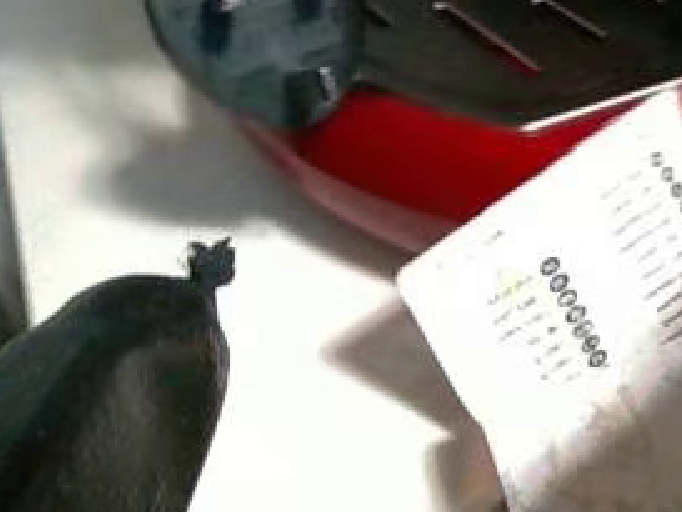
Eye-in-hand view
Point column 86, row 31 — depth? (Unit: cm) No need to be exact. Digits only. 37
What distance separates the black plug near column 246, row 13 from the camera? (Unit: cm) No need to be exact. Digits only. 21
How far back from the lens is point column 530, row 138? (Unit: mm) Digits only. 204
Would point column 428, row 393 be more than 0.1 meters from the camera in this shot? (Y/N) Y
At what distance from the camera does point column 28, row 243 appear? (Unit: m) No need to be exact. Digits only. 0.28
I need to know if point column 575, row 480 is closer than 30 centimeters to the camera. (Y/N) Y
